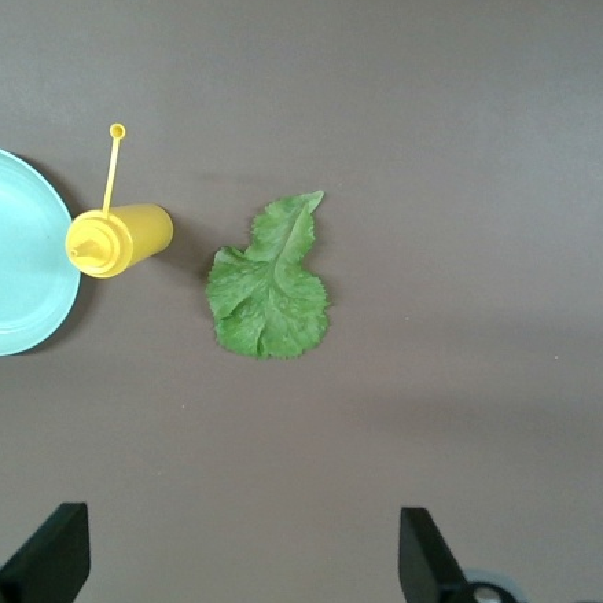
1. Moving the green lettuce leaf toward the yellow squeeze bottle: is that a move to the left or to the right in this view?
Left.
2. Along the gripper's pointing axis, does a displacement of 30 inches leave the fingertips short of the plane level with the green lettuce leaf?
Nope.
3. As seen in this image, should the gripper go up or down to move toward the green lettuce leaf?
Up.
